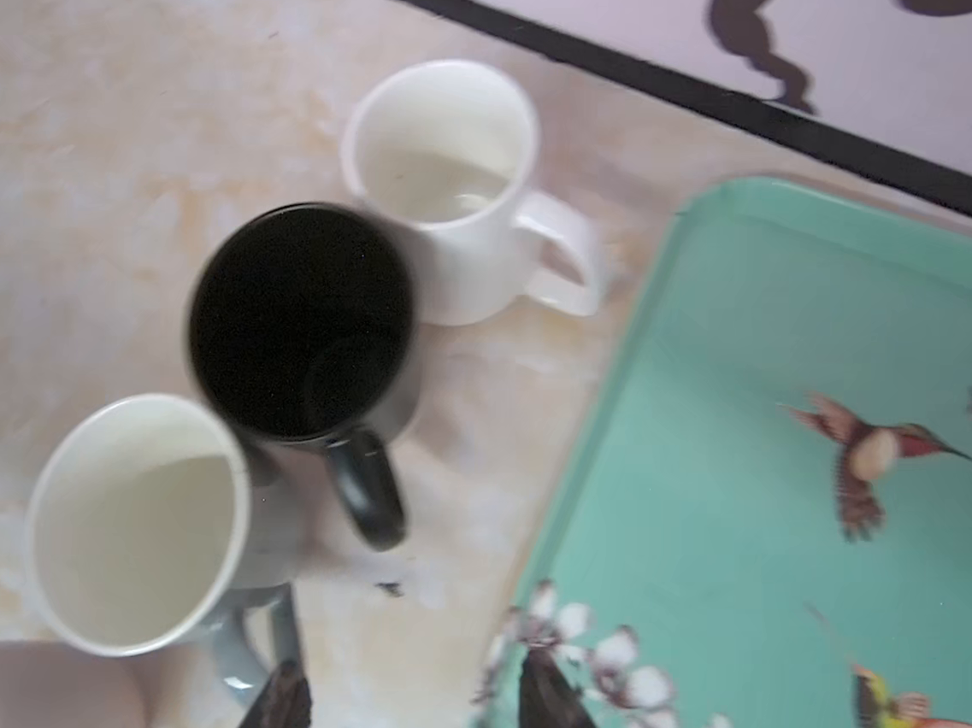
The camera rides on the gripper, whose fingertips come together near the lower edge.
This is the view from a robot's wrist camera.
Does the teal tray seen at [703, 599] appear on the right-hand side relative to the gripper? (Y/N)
Y

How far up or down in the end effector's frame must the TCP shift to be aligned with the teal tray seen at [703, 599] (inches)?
down by 4.3 inches

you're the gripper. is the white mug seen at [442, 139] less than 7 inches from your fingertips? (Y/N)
N

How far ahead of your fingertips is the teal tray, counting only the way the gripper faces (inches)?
4.4 inches

